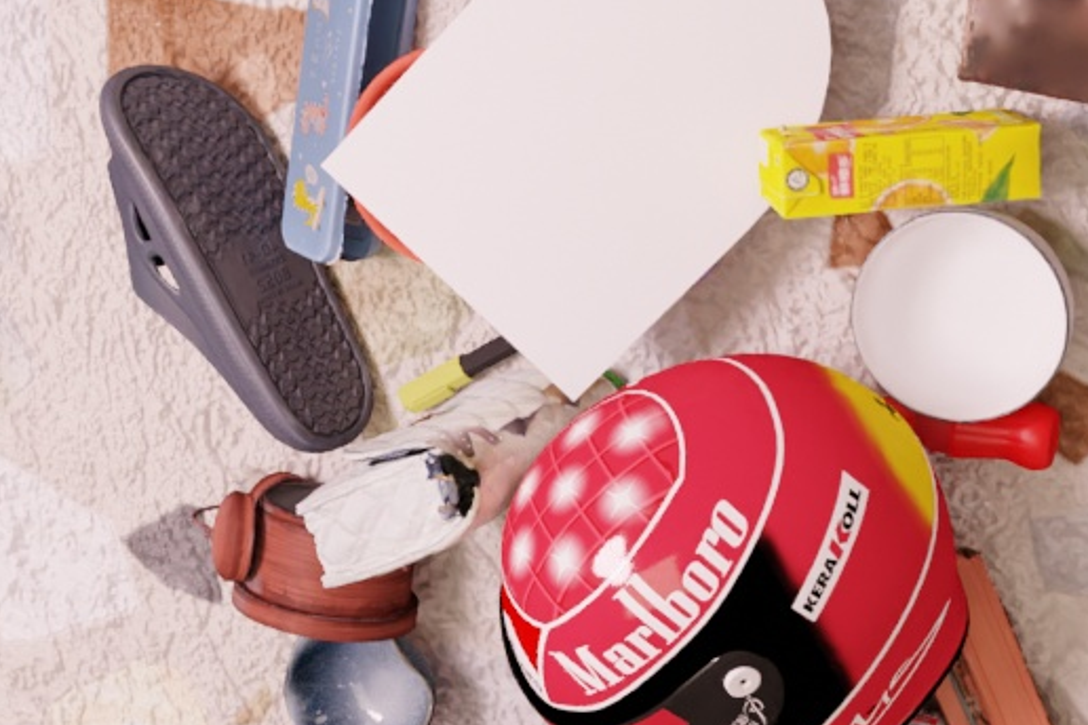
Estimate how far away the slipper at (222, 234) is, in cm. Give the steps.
Opposite edges: (141, 65), (307, 452)
Physical size across the line of sight ≈ 26.5 cm
Size in the image = sqrt((307 - 141)^2 + (452 - 65)^2) = 421 px
Focal length ≈ 1930 px
Depth = focal length * physical size / size in the image = 1930 * 26.5 / 421 = 121.5 cm
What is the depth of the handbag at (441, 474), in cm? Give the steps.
Opposite edges: (315, 542), (621, 381)
Physical size across the line of sight ≈ 19.8 cm
Size in the image = sqrt((621 - 315)^2 + (542 - 381)^2) = 346 px
Depth = focal length * physical size / size in the image = 1930 * 19.8 / 346 = 110.4 cm
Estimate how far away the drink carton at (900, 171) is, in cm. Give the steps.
Opposite edges: (758, 173), (1040, 150)
Physical size across the line of sight ≈ 14.6 cm
Size in the image = sqrt((1040 - 758)^2 + (173 - 150)^2) = 283 px
Depth = focal length * physical size / size in the image = 1930 * 14.6 / 283 = 99.6 cm
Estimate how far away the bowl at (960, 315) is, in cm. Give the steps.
Opposite edges: (850, 315), (1071, 315)
Physical size across the line of sight ≈ 11.7 cm
Size in the image = 1071 - 850 = 221 px
Depth = focal length * physical size / size in the image = 1930 * 11.7 / 221 = 102.2 cm
